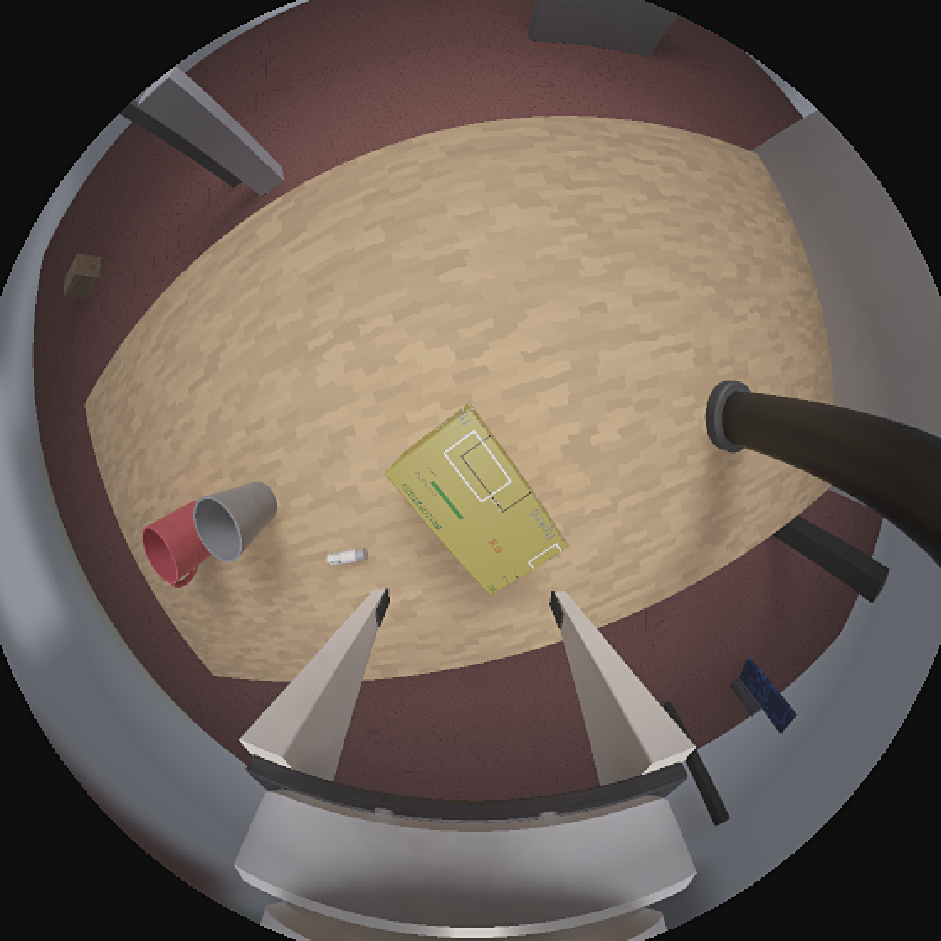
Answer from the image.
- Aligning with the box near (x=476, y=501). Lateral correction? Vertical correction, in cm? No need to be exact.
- Right: 0 centimeters and up: 2 centimeters.
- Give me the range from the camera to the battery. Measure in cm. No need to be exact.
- 33 centimeters.
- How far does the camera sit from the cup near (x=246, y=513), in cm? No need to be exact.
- 26 centimeters.
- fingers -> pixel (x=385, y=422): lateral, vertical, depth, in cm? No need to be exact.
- Left: 9 centimeters, up: 7 centimeters and forward: 18 centimeters.
